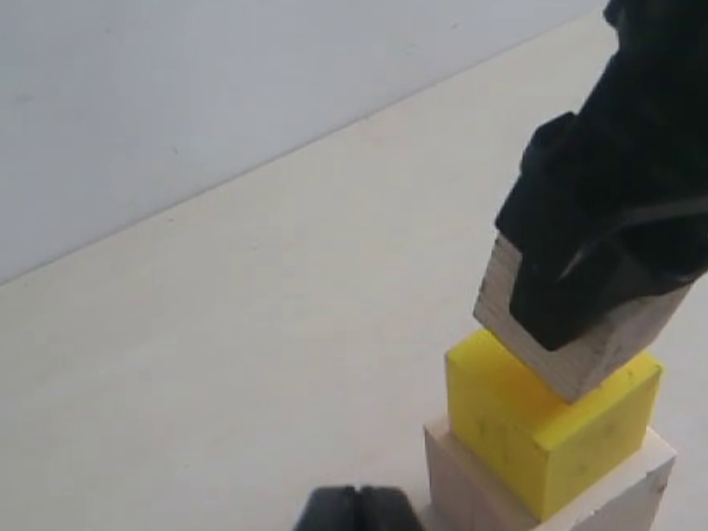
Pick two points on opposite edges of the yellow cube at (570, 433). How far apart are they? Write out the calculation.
True span ≈ 8.1 cm
Edges: (449, 415), (641, 444)
Span in pixels = sqrt((641 - 449)^2 + (444 - 415)^2) = 194 px
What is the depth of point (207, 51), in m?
0.543
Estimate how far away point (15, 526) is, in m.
0.451
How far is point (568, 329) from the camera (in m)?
0.247
